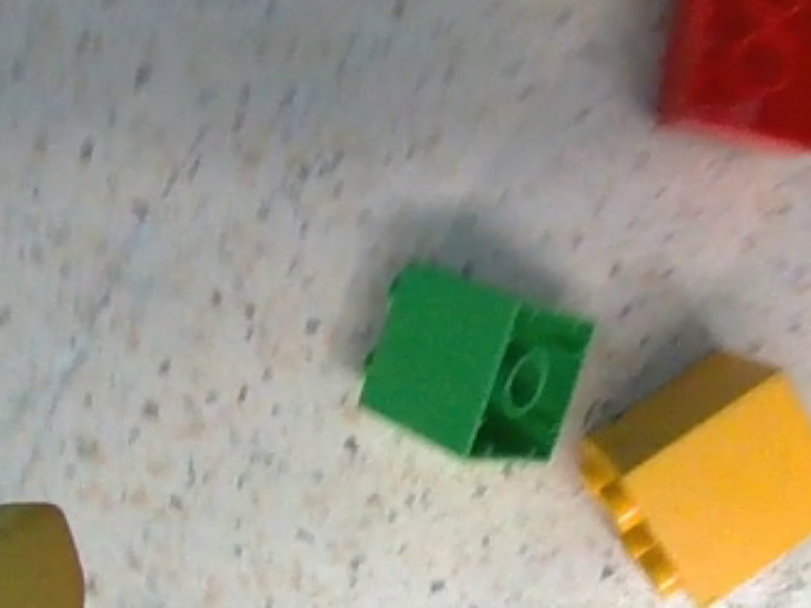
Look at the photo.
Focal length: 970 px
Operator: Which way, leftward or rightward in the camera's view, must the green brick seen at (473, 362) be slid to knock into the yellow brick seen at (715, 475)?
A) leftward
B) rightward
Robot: B) rightward
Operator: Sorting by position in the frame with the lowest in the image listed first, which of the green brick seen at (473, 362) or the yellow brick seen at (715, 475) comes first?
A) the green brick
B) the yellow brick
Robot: B) the yellow brick
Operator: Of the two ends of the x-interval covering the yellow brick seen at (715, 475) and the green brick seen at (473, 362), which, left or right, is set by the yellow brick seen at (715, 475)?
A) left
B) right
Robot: B) right
